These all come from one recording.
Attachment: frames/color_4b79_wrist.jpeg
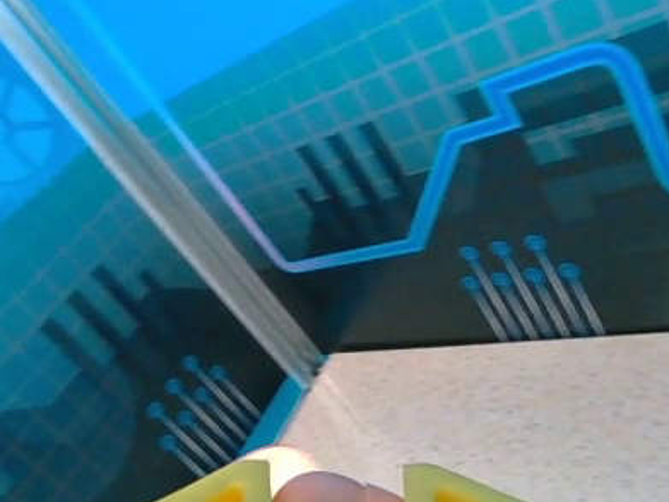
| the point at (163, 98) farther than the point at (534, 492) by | 17.2 cm |
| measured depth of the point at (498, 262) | 67.8 cm |
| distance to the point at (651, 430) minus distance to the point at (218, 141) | -19.6 cm |
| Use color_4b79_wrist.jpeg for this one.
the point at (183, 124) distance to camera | 76.3 cm |
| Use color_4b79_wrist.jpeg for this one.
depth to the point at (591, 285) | 64.0 cm |
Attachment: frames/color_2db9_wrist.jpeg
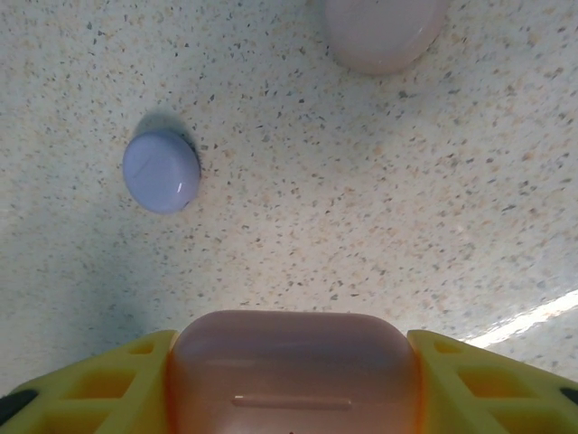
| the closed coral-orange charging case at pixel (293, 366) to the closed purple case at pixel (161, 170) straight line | 15.2 cm |
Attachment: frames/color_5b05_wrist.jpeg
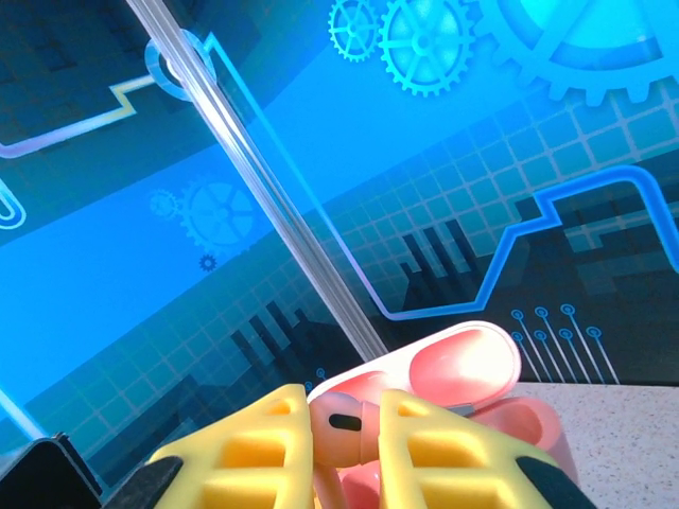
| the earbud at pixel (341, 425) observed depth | 8.5 cm |
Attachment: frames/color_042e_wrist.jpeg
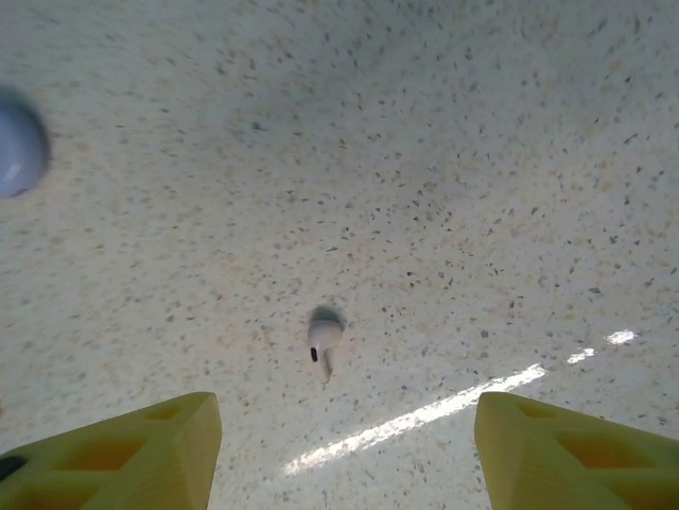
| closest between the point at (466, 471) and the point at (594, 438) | the point at (594, 438) |
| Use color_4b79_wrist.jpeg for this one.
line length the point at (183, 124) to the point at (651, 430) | 56.6 cm |
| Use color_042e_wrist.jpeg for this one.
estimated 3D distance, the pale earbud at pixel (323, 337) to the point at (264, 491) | 10.0 cm |
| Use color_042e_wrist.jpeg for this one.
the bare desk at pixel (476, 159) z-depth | 18.0 cm |
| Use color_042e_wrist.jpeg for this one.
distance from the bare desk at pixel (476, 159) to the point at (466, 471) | 14.9 cm |
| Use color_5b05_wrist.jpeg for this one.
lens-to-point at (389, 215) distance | 67.4 cm |
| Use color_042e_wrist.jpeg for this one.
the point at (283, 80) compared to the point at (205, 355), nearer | the point at (283, 80) |
